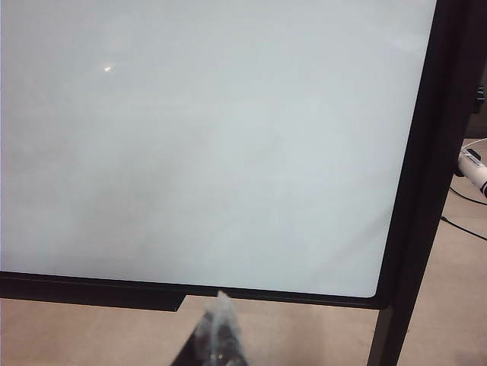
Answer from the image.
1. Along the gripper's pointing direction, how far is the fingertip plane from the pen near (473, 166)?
0.168 m
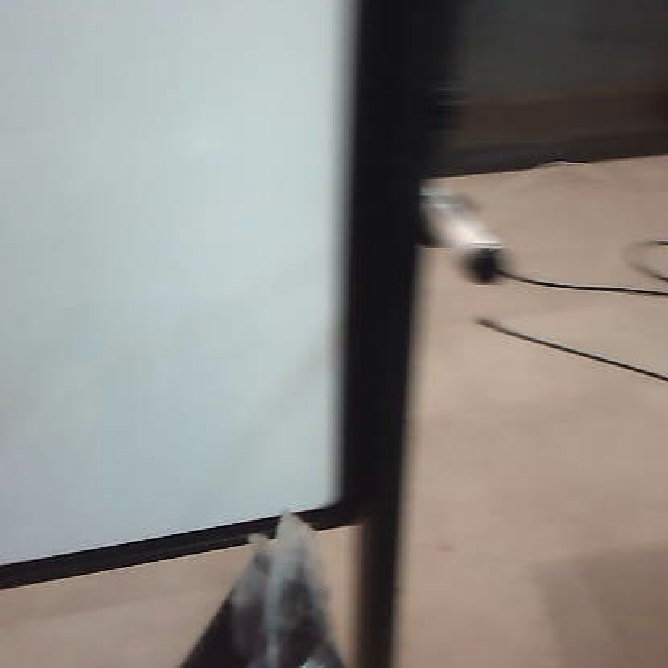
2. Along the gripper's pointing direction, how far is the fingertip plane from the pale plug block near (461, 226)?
0.202 m
